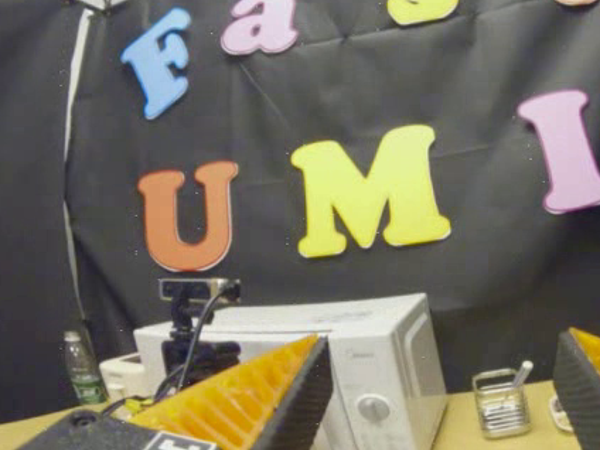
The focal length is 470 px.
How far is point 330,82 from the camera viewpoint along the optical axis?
3.492 feet

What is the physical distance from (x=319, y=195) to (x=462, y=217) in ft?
1.112

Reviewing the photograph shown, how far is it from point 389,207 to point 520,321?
40.5 centimetres

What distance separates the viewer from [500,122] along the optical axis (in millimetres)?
885

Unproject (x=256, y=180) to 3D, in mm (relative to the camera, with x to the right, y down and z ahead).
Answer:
(-110, -122, 1126)

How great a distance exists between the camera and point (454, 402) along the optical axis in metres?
0.774

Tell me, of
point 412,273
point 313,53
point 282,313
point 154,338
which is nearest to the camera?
point 154,338

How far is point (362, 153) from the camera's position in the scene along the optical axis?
3.368ft

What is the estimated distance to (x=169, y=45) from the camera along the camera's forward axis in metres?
1.211

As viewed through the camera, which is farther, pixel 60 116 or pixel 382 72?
pixel 60 116

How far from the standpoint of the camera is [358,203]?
3.363 ft

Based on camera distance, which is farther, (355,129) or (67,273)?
(67,273)

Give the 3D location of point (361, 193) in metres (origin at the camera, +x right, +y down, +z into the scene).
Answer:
(0.140, -0.082, 1.023)

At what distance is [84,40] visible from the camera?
1297 millimetres

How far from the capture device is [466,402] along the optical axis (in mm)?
762

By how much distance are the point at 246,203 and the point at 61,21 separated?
3.248 feet

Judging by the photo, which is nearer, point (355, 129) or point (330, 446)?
point (330, 446)

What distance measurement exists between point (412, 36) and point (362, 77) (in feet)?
0.555

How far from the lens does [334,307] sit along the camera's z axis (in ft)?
2.656

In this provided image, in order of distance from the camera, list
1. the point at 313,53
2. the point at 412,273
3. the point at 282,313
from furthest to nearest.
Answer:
the point at 313,53, the point at 412,273, the point at 282,313

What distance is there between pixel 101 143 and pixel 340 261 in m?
0.793

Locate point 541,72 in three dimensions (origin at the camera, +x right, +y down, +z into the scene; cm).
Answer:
(52.6, -38.0, 84.2)

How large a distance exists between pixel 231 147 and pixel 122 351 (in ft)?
2.334
